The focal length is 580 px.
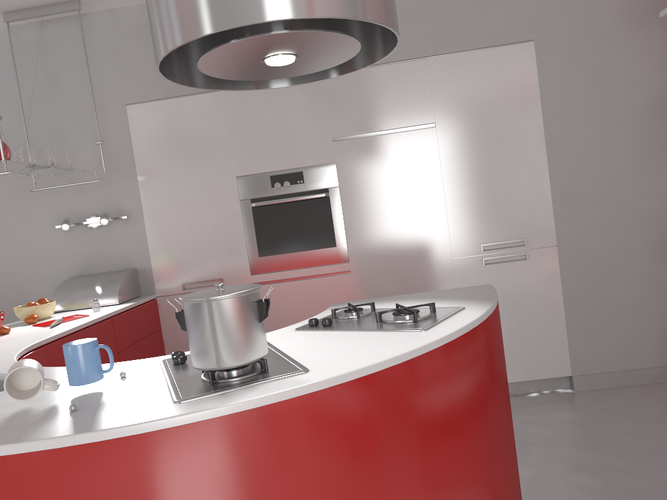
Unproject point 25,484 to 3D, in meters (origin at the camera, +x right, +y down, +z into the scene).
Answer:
(-0.58, 0.44, 1.09)

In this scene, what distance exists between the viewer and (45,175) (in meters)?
3.02

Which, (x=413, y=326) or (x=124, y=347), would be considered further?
(x=124, y=347)

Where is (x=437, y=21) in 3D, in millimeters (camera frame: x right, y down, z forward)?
(590, -1297, 3282)

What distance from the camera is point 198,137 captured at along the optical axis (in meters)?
3.44

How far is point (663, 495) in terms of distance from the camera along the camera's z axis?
2.18m

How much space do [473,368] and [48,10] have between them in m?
3.08

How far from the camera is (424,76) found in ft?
10.9

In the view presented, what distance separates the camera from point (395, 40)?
157 cm

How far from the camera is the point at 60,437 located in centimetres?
109

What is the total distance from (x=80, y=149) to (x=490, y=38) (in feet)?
8.21

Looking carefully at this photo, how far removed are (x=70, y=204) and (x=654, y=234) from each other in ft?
11.3

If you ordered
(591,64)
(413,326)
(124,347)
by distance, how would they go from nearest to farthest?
1. (413,326)
2. (124,347)
3. (591,64)

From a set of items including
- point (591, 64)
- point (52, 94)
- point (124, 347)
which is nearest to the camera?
point (124, 347)

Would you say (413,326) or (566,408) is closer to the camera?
(413,326)

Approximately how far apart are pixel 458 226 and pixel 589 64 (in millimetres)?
1159

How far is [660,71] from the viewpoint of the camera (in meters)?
3.21

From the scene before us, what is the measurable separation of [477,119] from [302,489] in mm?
2599

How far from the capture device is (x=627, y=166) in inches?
129

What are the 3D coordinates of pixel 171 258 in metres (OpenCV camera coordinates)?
(-0.98, 0.05, 3.50)

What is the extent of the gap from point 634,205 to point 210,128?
8.15ft

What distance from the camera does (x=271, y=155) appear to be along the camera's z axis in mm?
3412

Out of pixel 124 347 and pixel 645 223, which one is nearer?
pixel 124 347
